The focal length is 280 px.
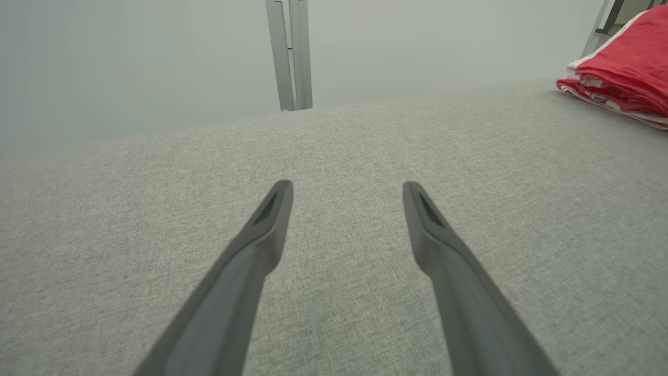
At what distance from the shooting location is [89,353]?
124 millimetres

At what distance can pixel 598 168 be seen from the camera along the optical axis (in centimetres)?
23.0

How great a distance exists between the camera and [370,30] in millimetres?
598

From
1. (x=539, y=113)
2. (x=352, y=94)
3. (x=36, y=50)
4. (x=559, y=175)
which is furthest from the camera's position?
(x=352, y=94)

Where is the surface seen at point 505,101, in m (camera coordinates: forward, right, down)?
(0.360, 0.232, -0.117)

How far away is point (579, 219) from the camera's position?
0.602 ft

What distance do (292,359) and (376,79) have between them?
66.4 centimetres

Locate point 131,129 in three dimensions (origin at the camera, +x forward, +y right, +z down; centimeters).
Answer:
(57.0, -42.5, -12.4)

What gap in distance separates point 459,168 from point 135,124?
0.634 meters

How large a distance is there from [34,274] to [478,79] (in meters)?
0.942

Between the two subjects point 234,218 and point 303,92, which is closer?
point 234,218

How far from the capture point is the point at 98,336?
13.0cm

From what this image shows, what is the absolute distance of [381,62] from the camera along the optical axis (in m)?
0.652

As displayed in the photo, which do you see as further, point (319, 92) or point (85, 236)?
point (319, 92)

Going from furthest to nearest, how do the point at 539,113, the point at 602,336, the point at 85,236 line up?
the point at 539,113
the point at 85,236
the point at 602,336

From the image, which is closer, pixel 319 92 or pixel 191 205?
pixel 191 205

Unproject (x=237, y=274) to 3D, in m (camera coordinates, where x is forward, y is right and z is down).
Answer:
(0.067, -0.023, 0.021)

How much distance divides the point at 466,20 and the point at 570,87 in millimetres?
401

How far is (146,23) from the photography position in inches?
18.62

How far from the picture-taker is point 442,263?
80 mm

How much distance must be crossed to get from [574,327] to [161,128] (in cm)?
69.9

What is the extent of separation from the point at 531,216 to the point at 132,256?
0.843ft

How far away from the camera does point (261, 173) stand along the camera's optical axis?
225 millimetres
